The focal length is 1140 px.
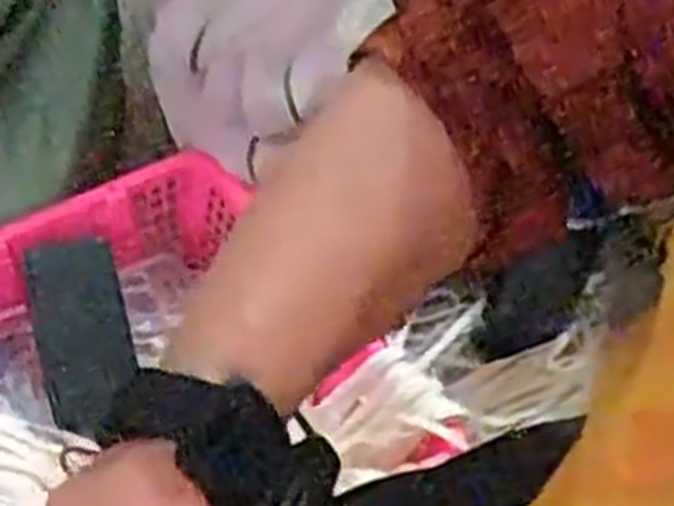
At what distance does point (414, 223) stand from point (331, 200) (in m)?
0.028

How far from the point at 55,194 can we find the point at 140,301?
11.8 centimetres

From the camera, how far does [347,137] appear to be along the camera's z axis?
397mm

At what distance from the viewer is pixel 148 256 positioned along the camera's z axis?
0.962 meters

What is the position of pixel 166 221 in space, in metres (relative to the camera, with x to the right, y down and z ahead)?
(-0.144, -0.027, 0.962)

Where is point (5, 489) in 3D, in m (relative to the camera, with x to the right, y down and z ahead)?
(-0.223, 0.161, 0.745)

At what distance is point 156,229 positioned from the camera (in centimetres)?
95.9

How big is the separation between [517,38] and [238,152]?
24.28 inches

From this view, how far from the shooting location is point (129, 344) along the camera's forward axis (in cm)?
96.7

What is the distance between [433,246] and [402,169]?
0.089 ft

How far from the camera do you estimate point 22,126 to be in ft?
3.023

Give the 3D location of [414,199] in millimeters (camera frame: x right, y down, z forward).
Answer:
(24, -17, 383)

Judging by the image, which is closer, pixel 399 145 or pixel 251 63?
pixel 399 145

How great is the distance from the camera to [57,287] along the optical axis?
36.70 inches

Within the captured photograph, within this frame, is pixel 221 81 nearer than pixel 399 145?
No

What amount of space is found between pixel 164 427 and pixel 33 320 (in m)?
0.593

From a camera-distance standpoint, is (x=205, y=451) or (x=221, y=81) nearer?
(x=205, y=451)

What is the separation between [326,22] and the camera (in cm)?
92.3

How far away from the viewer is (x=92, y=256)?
0.940 meters

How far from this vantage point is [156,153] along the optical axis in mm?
992

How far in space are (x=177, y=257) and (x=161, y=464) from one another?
2.132 feet
